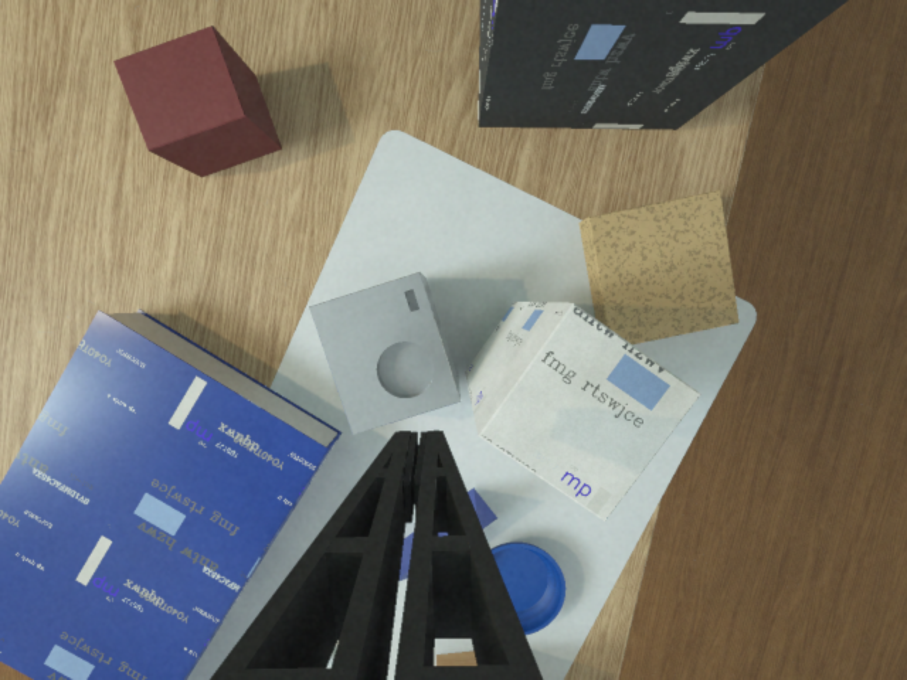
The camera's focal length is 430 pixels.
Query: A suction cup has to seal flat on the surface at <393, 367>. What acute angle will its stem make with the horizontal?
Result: About 90 deg.
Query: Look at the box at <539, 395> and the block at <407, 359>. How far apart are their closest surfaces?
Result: About 0.006 meters.
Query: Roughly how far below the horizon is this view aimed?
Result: About 85 deg.
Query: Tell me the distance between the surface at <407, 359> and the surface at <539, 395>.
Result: About 0.110 meters.
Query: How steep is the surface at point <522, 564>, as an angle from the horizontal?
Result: About 0 deg.
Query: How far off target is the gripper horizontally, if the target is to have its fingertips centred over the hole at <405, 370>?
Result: About 0.017 meters.
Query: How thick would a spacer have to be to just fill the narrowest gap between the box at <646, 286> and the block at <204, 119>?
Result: About 0.211 meters.
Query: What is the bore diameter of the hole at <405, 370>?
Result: About 0.033 meters.
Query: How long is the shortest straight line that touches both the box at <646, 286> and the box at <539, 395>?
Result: About 0.013 meters.
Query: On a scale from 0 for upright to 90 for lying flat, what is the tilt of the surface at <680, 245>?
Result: About 90 deg.
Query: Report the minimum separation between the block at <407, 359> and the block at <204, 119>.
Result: About 0.113 meters.
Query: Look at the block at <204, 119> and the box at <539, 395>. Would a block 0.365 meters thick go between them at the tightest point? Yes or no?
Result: No.
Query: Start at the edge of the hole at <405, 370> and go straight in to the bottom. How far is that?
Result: About 0.009 meters.
